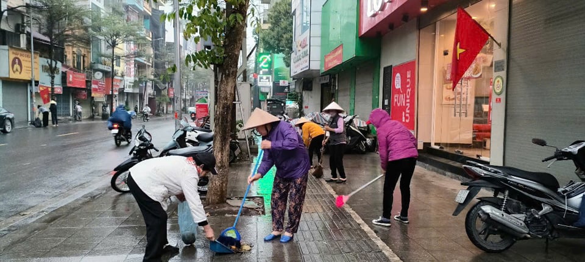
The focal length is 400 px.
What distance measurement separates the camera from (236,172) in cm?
948

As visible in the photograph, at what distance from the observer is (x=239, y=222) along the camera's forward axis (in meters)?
5.43

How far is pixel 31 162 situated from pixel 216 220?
7444 millimetres

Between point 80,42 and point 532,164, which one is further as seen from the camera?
point 80,42

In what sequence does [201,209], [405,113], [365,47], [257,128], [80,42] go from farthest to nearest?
1. [80,42]
2. [365,47]
3. [405,113]
4. [257,128]
5. [201,209]

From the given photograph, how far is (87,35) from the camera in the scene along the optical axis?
3291 centimetres

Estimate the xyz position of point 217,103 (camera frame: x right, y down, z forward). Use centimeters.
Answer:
(-113, -42, 612)

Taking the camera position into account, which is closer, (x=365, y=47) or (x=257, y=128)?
(x=257, y=128)

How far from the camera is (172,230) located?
509 centimetres

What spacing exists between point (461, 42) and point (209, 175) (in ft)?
17.6

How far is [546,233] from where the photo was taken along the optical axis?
415 cm

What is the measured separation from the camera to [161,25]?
6316 centimetres

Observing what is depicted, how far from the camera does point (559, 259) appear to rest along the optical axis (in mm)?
4094

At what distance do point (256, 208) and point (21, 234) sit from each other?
3044 millimetres

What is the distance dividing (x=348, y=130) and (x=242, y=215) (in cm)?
773

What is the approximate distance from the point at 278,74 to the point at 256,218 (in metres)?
43.8

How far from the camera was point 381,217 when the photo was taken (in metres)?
5.50

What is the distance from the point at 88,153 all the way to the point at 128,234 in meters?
8.63

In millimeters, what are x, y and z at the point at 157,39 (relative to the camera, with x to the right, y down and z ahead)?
(-18396, -12416, 55031)

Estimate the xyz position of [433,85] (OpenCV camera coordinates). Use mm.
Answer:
(3712, -1195, 10625)

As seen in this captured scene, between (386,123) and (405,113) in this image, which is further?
(405,113)

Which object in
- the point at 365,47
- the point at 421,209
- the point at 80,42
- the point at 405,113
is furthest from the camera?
the point at 80,42

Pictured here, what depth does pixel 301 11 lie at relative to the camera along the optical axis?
24750mm
